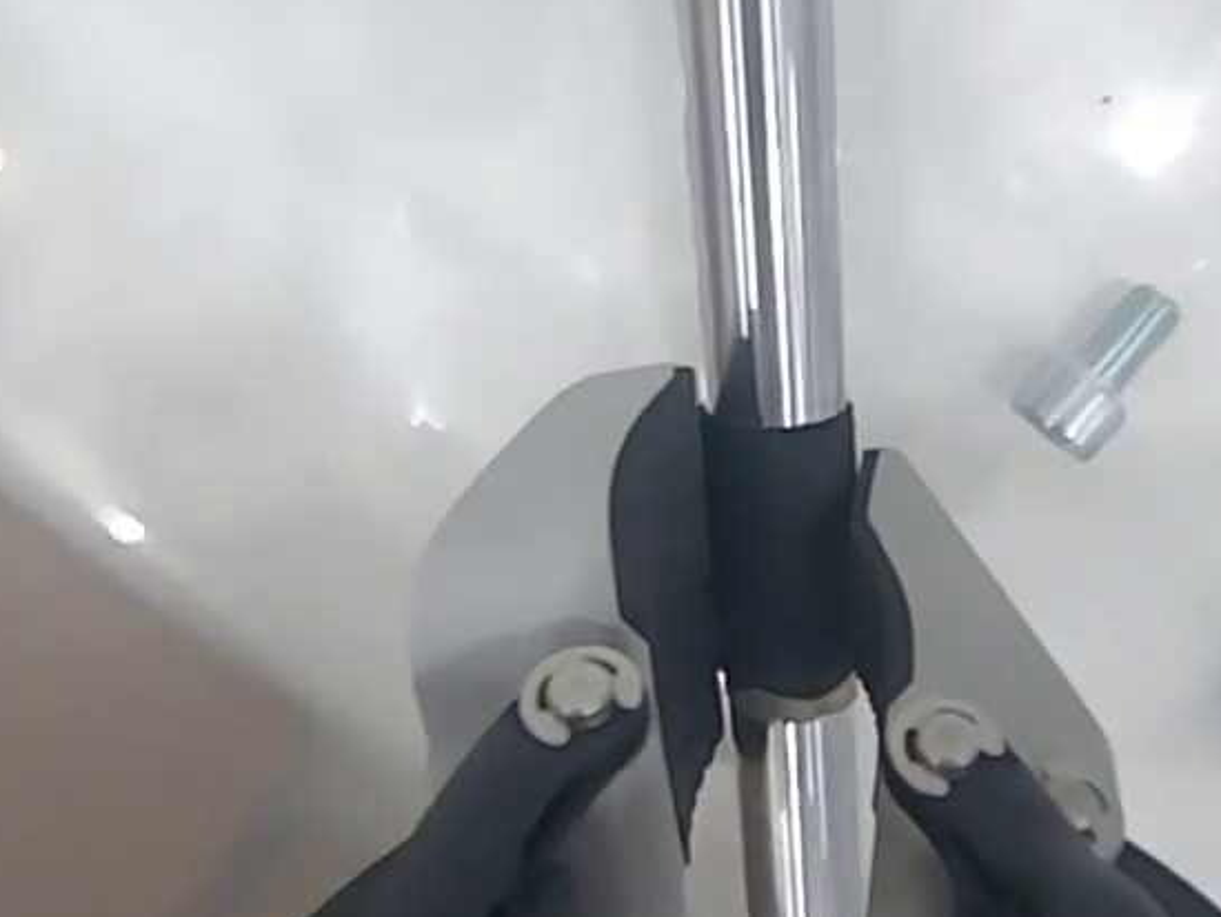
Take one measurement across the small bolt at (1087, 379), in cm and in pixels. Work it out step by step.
Physical span ≈ 2.3 cm
Edges: (1047, 437), (1152, 288)
Apparent span = √((1152 − 1047)² + (437 − 288)²) = 182 px
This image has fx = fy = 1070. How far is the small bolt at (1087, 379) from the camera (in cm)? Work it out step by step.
Distance = focal length × physical span ÷ apparent span = 1070 × 2.3 ÷ 182 = 13.5 cm
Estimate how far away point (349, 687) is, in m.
0.160
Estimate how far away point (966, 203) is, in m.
0.131
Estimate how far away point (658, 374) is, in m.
0.122
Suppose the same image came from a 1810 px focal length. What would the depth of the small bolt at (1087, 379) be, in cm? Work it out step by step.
Distance = focal length × physical span ÷ apparent span = 1810 × 2.3 ÷ 182 = 22.9 cm
